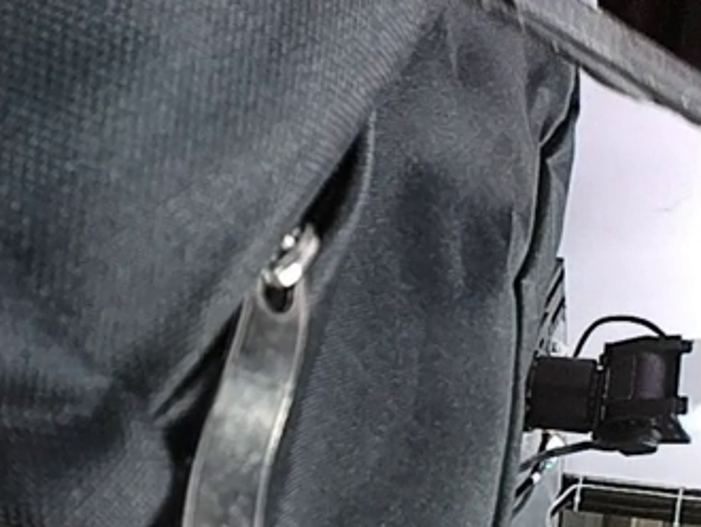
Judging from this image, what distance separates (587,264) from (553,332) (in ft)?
0.32

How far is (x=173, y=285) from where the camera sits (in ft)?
0.34

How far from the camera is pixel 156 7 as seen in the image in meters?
0.10

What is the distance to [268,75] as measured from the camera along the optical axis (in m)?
0.11

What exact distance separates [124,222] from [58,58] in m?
0.02

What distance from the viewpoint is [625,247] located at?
0.77 m

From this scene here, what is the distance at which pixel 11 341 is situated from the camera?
0.08 m

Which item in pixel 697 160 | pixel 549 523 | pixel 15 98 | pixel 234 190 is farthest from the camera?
pixel 549 523

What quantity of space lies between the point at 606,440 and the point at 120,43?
53.5 centimetres

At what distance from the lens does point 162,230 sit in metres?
0.10

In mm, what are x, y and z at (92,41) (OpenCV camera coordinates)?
(-33, -30, 89)

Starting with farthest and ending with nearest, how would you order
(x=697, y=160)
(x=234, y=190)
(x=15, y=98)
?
1. (x=697, y=160)
2. (x=234, y=190)
3. (x=15, y=98)

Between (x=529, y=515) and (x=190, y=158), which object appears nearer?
(x=190, y=158)

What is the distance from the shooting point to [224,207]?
0.11 m

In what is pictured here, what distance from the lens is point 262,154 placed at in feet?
0.37

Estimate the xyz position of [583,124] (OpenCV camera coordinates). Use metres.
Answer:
(0.243, -0.140, 0.721)

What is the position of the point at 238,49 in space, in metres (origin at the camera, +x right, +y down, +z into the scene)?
(-0.016, -0.033, 0.107)

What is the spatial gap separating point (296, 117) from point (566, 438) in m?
0.62

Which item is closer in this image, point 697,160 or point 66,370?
point 66,370

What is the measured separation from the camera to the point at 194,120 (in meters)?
0.10

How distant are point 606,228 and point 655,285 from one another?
0.09 metres

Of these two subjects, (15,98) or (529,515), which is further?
(529,515)

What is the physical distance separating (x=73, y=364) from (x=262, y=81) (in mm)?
52
